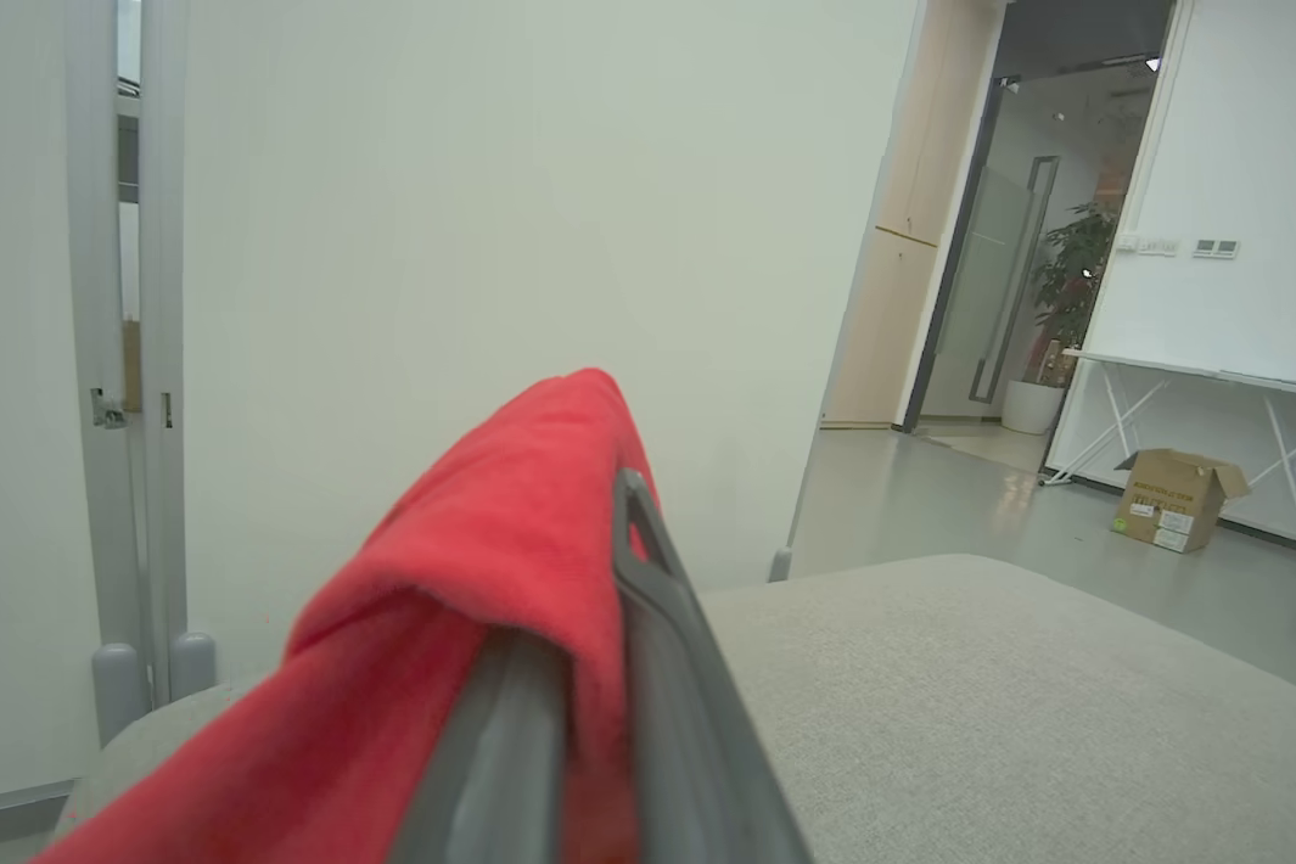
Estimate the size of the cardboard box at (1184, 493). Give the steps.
True size ≈ 35.4 cm
Endpoints: (1166, 548), (1197, 455)
Apparent size = √((1197 − 1166)² + (548 − 455)²) = 98 px
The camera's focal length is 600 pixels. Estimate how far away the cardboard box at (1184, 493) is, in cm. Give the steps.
Depth = focal length × true size ÷ apparent size = 600 × 35.4 ÷ 98 = 216.7 cm
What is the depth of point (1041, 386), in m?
3.654
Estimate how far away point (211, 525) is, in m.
0.616
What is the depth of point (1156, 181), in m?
2.507
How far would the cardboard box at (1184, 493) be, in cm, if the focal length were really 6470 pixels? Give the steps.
Depth = focal length × true size ÷ apparent size = 6470 × 35.4 ÷ 98 = 2337.1 cm
